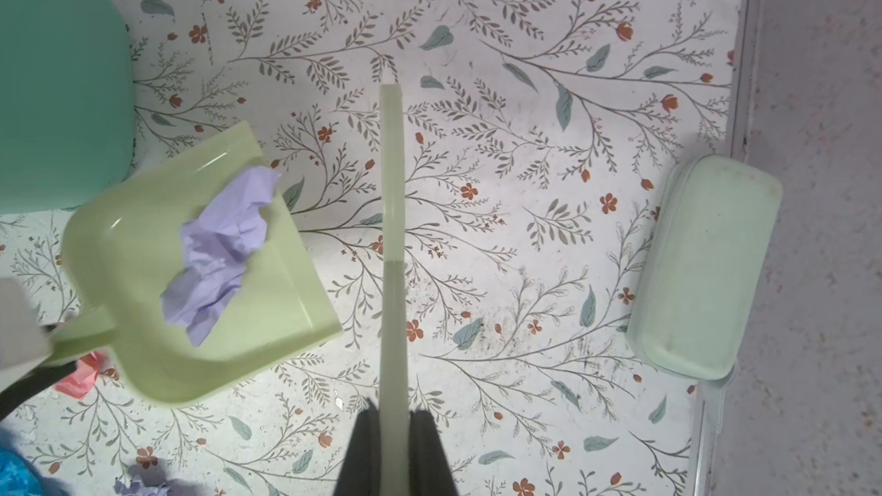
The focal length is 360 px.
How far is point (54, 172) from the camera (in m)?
0.245
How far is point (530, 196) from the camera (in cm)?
32.8
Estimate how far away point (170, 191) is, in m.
0.208
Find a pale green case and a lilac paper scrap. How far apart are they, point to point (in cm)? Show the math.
Pale green case: pixel (719, 209), depth ≈ 28.7 cm
Lilac paper scrap: pixel (225, 233), depth ≈ 20.9 cm
Gap across the image ≈ 35.5 cm
Depth gap = 28.7 - 20.9 = 7.8 cm
Total distance = √(gap across the image² + depth gap²) = √(35.5² + 7.8²) = 36.3 cm
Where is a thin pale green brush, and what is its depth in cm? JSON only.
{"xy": [395, 454], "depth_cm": 7.8}
